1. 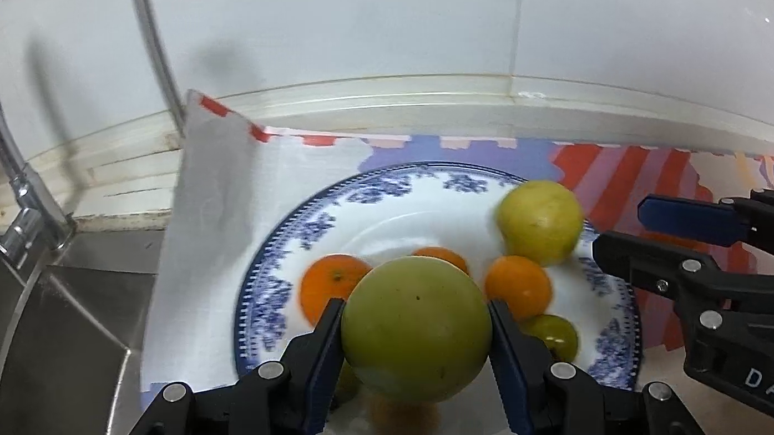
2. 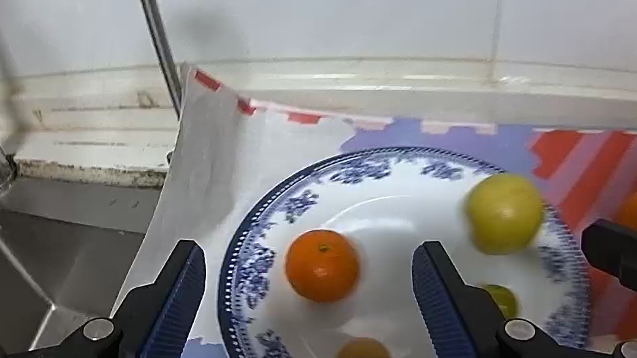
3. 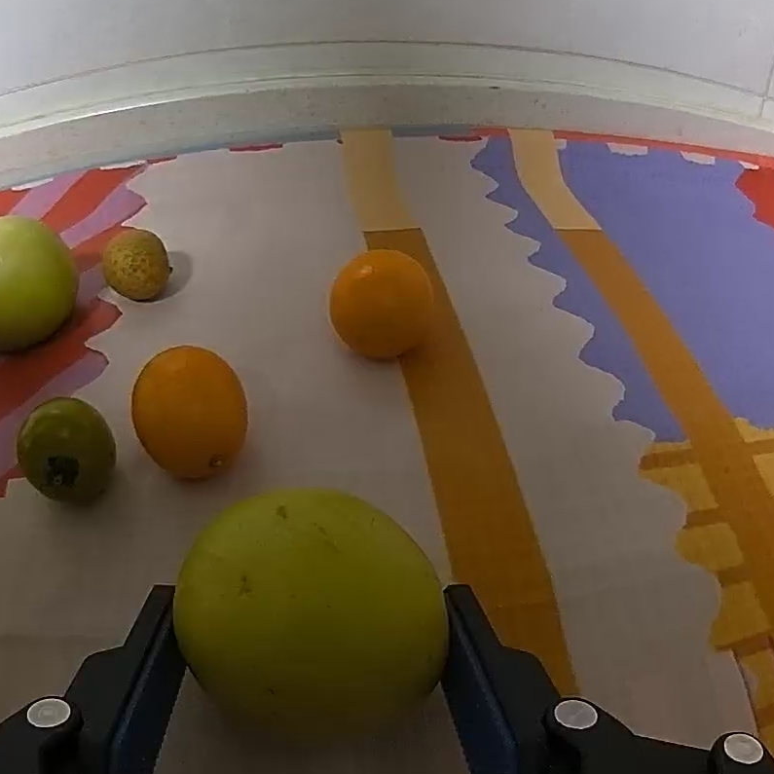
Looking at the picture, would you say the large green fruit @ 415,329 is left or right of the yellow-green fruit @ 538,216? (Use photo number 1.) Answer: left
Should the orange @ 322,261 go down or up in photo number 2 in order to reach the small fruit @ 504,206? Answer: up
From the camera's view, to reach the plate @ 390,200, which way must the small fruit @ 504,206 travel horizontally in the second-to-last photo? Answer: left
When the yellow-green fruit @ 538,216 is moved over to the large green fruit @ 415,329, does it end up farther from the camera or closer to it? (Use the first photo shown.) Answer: closer
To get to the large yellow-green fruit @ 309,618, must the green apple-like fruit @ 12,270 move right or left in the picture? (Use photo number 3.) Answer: right
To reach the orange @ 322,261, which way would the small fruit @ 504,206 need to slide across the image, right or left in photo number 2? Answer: left
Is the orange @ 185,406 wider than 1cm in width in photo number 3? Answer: Yes
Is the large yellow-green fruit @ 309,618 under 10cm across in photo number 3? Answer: Yes
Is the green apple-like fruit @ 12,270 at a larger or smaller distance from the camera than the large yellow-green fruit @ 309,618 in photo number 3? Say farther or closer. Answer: farther
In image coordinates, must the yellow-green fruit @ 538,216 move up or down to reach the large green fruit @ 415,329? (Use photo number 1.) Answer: down
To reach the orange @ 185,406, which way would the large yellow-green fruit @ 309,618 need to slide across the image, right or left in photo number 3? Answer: left
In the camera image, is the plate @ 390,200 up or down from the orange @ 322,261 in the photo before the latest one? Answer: up
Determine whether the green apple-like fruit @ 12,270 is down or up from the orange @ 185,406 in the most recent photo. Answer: up
